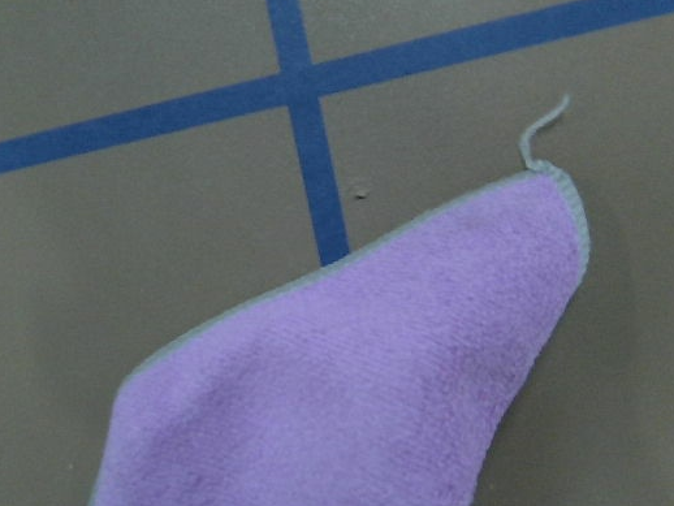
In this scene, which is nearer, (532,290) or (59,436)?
(532,290)

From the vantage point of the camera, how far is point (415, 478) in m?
0.153

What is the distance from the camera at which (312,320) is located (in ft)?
0.557

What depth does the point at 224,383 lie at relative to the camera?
0.169 meters

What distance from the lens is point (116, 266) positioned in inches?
7.60

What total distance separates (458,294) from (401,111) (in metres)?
0.062

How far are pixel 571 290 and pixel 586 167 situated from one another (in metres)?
0.039

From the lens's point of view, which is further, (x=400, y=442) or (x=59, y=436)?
(x=59, y=436)

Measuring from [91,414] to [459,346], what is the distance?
12.2 cm

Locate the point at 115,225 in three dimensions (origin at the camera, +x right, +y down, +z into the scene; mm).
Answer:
(-72, -9, 193)

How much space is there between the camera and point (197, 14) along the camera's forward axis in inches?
7.49

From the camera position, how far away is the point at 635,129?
7.22 inches

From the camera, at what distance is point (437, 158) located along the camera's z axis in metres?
0.187

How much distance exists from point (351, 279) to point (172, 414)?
0.064 meters

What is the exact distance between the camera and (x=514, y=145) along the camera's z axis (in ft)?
0.608

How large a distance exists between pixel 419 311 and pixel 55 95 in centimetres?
13.6

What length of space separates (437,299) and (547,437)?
62 mm

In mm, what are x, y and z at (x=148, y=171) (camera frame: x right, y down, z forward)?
(-61, -26, 192)

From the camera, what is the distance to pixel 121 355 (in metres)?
0.193

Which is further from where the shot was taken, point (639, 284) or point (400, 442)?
point (639, 284)

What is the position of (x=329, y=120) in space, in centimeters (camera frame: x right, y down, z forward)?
(-0.2, -4.1, 18.8)
